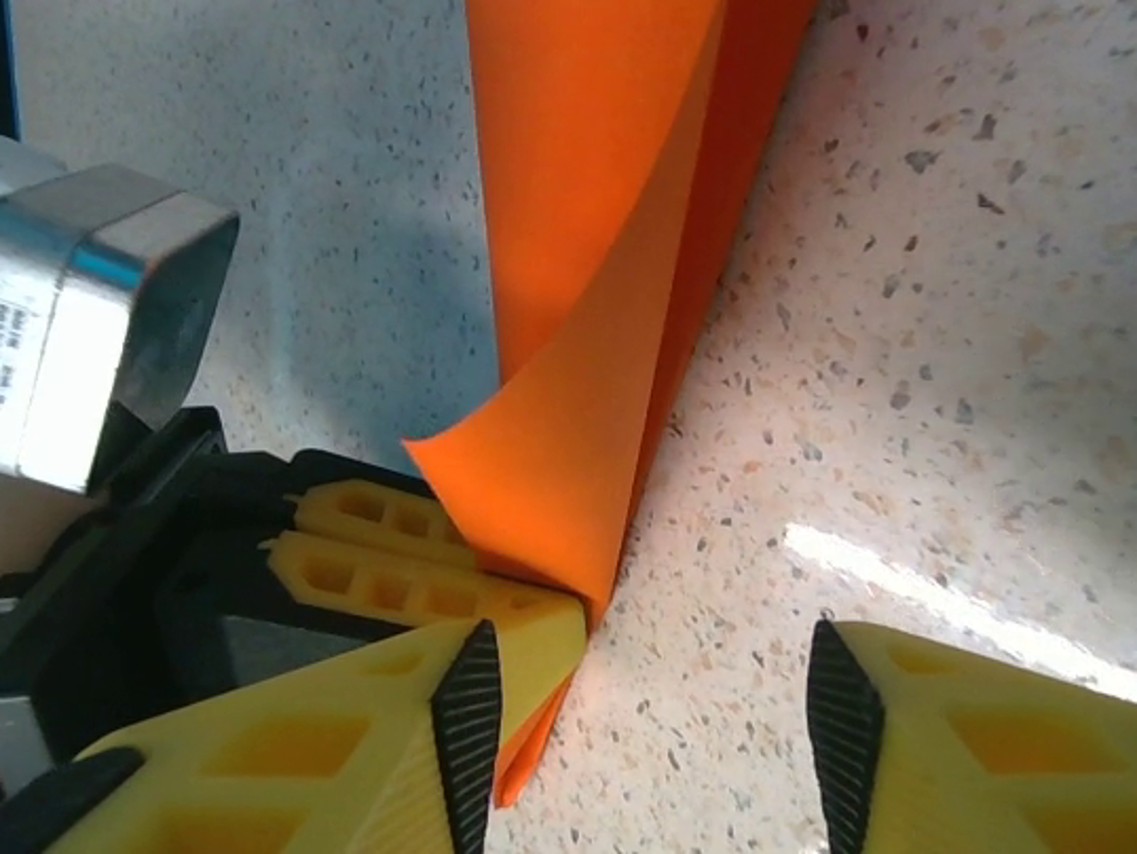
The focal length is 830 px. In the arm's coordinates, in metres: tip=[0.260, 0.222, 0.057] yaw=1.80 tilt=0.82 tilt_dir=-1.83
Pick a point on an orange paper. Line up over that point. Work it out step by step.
Orange paper: at (641, 7)
Spot straight below the gripper: (875, 549)
Error right in the picture ≈ -0.044 m
Error up in the picture ≈ 0.089 m
Picture right, in the arm's axes = (cos(yaw), sin(yaw)) = (cos(1.80), sin(1.80)) = (-0.227, 0.974)
Picture up, in the arm's axes = (-sin(yaw), cos(yaw)) = (-0.974, -0.227)
Move = error right · picture right + error up · picture up = -0.044 · (-0.227, 0.974) + 0.089 · (-0.974, -0.227) = (-0.077, -0.063) m
Goal = tip + move = (0.260, 0.222) + (-0.077, -0.063) = (0.183, 0.159) m
Length of the move = √((-0.077)² + (-0.063)²) = 0.099 m
Lined up to begin with (within 0.02 m)? 0.099 ≥ 0.02, so no
